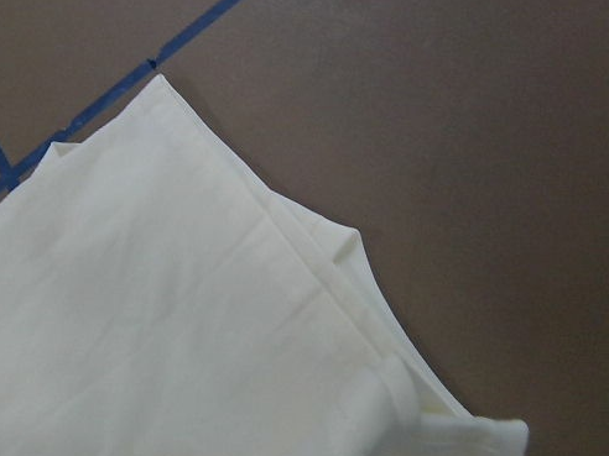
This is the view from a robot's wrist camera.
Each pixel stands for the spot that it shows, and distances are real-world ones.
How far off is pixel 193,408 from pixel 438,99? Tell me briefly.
About 225 millimeters apart.
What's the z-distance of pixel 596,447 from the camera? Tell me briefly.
It's 281 millimeters away.
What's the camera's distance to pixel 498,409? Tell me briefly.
It's roughly 293 millimeters from the lens.
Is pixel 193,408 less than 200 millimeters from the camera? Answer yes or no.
No.
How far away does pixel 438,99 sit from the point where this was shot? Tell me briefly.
334 millimeters or so.
